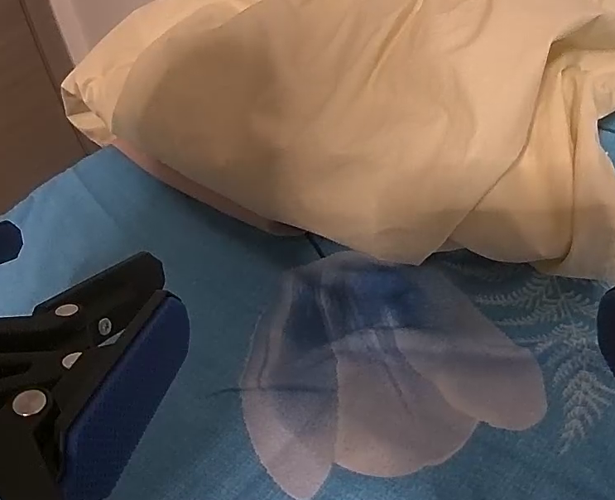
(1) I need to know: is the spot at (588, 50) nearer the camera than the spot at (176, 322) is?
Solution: nope
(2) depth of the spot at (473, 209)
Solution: 187 millimetres
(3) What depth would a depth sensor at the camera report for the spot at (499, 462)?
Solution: 170 millimetres
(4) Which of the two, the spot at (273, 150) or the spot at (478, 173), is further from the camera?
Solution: the spot at (273, 150)
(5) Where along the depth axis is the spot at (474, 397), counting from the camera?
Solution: 192 millimetres
